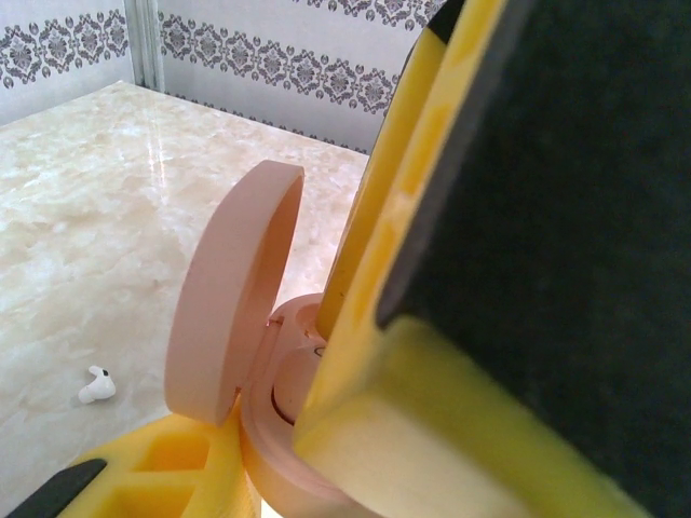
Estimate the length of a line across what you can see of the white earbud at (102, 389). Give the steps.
True size ≈ 1.7 cm
Opposite edges: (89, 384), (113, 394)
Size in the image = √((113 - 89)² + (394 - 384)²) = 26 px
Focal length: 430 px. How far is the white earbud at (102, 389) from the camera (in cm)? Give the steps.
Depth = focal length · true size / size in the image = 430 · 1.7 / 26 = 28.1 cm
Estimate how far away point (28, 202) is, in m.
0.444
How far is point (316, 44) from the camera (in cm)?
66.4
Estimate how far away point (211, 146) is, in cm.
60.1
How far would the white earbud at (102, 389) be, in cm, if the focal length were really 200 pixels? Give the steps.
Depth = focal length · true size / size in the image = 200 · 1.7 / 26 = 13.1 cm
